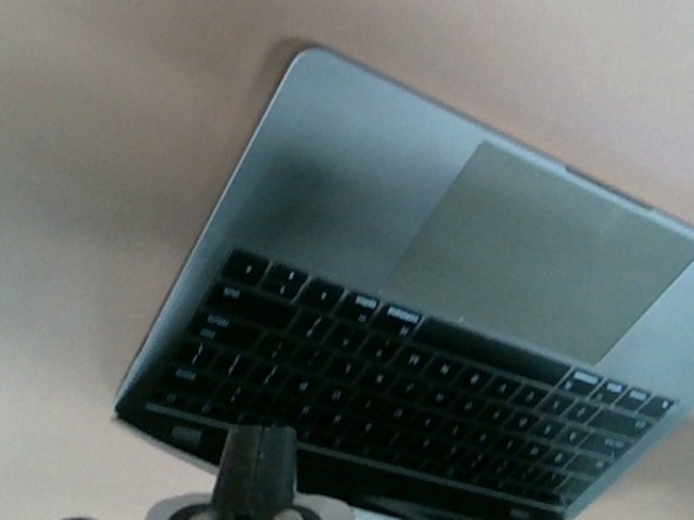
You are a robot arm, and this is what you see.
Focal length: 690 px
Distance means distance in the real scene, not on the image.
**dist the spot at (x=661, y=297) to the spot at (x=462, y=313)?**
10.3 cm

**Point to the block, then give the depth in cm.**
no block visible

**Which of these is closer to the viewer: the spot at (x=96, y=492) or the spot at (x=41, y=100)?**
the spot at (x=41, y=100)

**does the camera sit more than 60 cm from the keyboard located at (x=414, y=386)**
no

